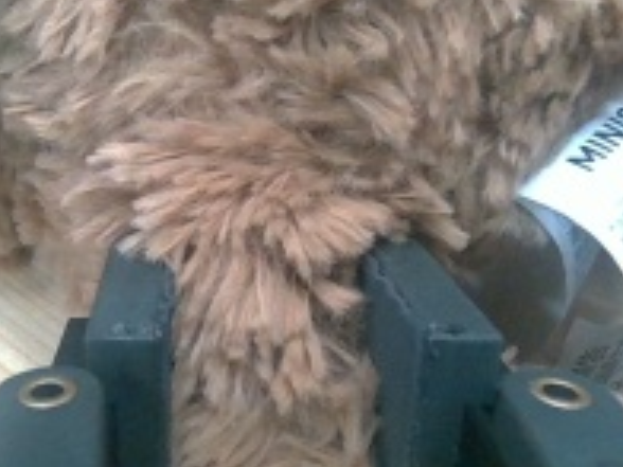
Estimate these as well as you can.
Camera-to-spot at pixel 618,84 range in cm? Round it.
10 cm.
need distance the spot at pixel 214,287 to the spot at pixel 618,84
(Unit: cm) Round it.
6 cm.
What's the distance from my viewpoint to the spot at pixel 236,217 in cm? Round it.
9 cm.
